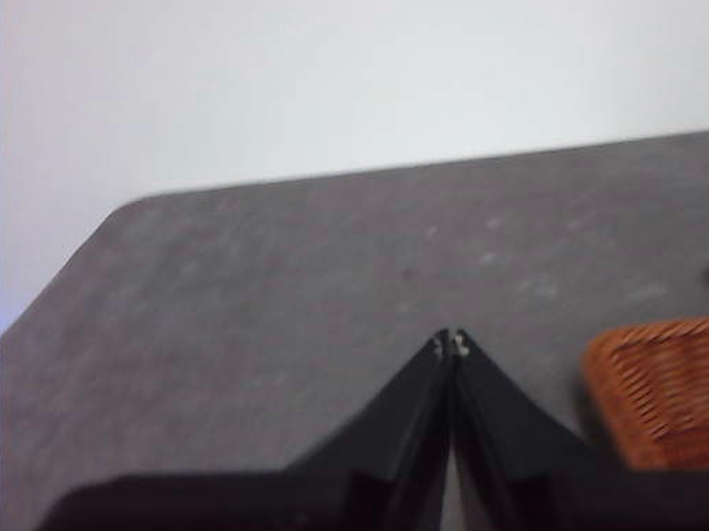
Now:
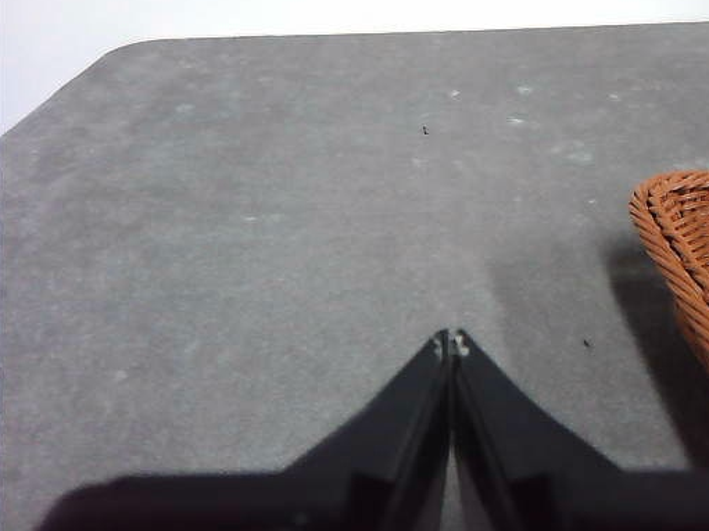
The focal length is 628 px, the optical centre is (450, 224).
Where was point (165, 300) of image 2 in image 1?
hidden
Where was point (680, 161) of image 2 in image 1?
[633, 291]
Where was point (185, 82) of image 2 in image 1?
[187, 238]
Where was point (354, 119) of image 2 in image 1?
[344, 267]
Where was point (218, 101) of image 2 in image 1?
[219, 257]
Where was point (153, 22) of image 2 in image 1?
[153, 179]
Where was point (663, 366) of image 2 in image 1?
hidden
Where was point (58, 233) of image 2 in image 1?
[88, 411]
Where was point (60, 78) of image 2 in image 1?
[67, 234]
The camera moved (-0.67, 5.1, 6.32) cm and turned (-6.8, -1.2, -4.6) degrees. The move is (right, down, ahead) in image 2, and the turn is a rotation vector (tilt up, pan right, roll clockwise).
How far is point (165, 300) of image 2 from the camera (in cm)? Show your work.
In image 1: hidden, so can't triangulate
Estimated depth ≈ 33.4 cm
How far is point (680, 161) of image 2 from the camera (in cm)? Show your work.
In image 1: (633, 291)
Lens distortion: small
With the camera's turn undone = (633, 291) rotated by (6.8, 1.2, 4.6) degrees = (643, 231)
Shift in y = 231 - 161 = 70 px
Pixels from centre = 231 - 224 = 7 px
Depth = (focal length * move down - pixels from centre * move ahead) / shift = (628 * 5.1 - 7 * 6.32) / 70 = (3202.8 - 44.24) / 70 = 3158.56 / 70 = 45.1 cm
